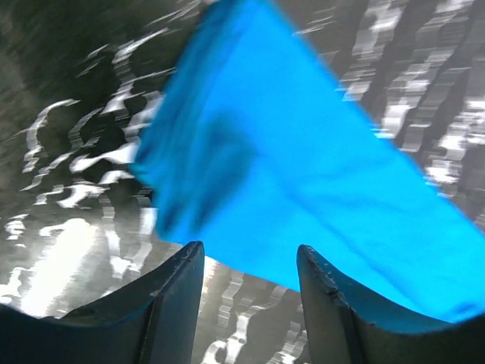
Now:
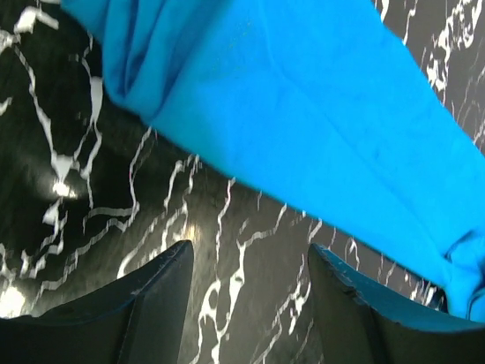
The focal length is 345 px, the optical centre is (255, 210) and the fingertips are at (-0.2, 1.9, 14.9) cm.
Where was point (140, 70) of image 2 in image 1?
[180, 213]
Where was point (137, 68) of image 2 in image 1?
[177, 213]
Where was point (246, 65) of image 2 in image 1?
[259, 187]
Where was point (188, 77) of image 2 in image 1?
[216, 208]
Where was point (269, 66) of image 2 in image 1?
[278, 186]
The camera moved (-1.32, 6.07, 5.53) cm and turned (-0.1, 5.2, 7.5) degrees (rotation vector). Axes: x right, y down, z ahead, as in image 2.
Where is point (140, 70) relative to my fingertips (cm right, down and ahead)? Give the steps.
In image 1: (180, 213)
Lens distortion: small
With the camera's turn undone = (180, 213) rotated by (0.1, -5.2, -7.5) degrees = (148, 225)
Shift in y = 225 − 70 = 155 px
Pixels from centre = 225 − 210 = 15 px
Depth = (focal length × move down − pixels from centre × move ahead) / shift = (345 × 6.07 − 15 × 5.53) / 155 = (2094.15 − 82.95) / 155 = 2011.2 / 155 = 13.0 cm
Right of the camera = (x − centre x) × depth / focal length = (140 − 255) × 13.0 / 345 = -4.3 cm
Down from the camera = (y − centre y) × depth / focal length = (70 − 210) × 13.0 / 345 = -5.3 cm
From the fingertips = (right, down, depth) − fingertips = (-4.3, -5.3, 13.0) − (-0.2, 1.9, 14.9) = (-4.1, -7.2, -1.9) cm
Between the fingers? no
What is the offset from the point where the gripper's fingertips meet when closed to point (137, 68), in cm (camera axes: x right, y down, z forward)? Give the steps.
In image 1: (177, 213)
Lens distortion: small
With the camera's turn undone = (177, 213) rotated by (0.1, -5.2, -7.5) degrees = (144, 225)
Shift in y = 225 − 68 = 157 px
Pixels from centre = 225 − 210 = 15 px
Depth = (focal length × move down − pixels from centre × move ahead) / shift = (345 × 6.07 − 15 × 5.53) / 157 = (2094.15 − 82.95) / 157 = 2011.2 / 157 = 12.8 cm
Right of the camera = (x − centre x) × depth / focal length = (137 − 255) × 12.8 / 345 = -4.4 cm
Down from the camera = (y − centre y) × depth / focal length = (68 − 210) × 12.8 / 345 = -5.3 cm
From the fingertips = (right, down, depth) − fingertips = (-4.4, -5.3, 12.8) − (-0.2, 1.9, 14.9) = (-4.2, -7.2, -2.1) cm
Between the fingers? no
